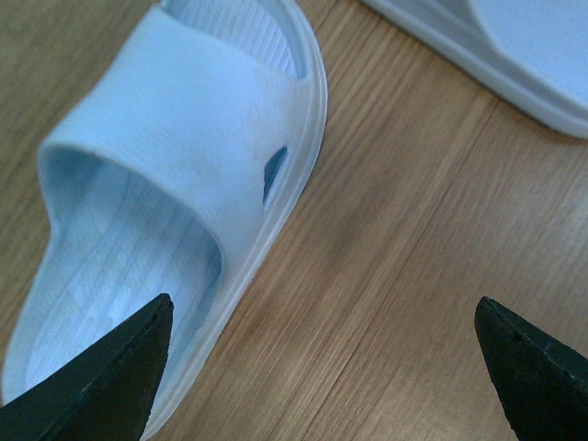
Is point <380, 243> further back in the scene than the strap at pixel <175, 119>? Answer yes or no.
Yes
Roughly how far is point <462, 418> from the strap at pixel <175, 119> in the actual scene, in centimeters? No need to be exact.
19cm
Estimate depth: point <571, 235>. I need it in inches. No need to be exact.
8in
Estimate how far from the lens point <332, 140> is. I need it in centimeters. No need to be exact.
19cm
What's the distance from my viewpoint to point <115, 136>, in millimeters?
119mm
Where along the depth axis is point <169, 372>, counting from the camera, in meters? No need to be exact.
0.16m
